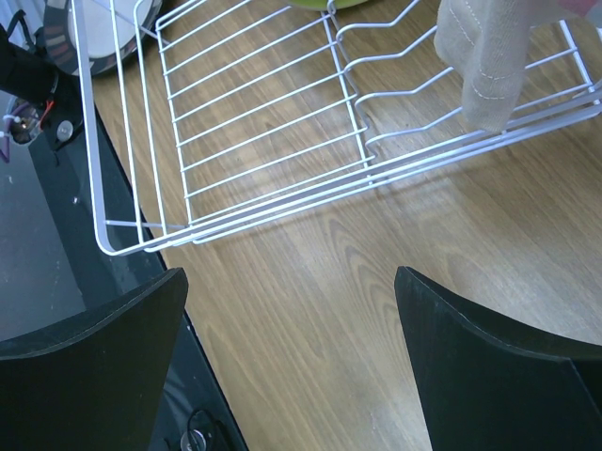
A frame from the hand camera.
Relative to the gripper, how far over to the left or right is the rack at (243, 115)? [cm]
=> 5.6 cm to the left
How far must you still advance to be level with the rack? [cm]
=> 26.5 cm
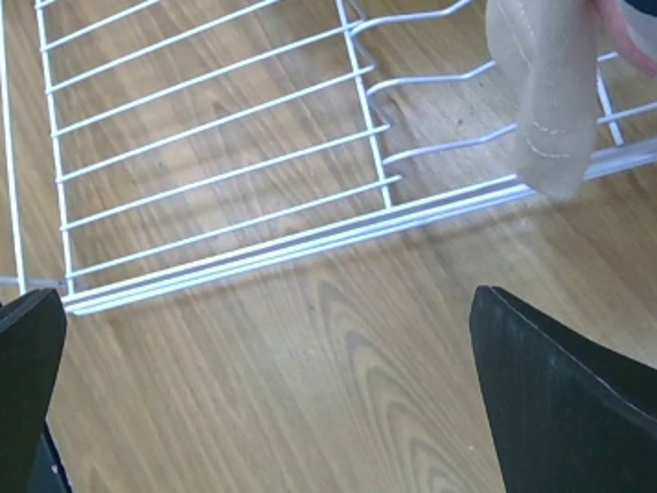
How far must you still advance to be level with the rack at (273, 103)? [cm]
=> 22.7 cm
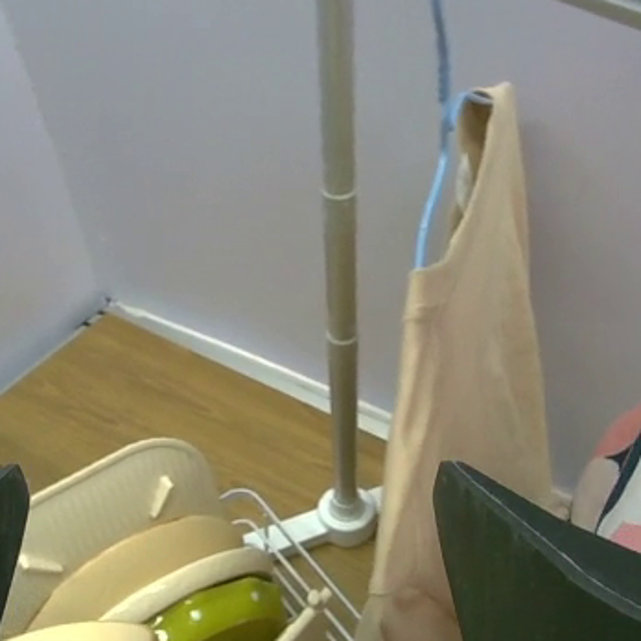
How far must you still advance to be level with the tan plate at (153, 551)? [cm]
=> 16.0 cm
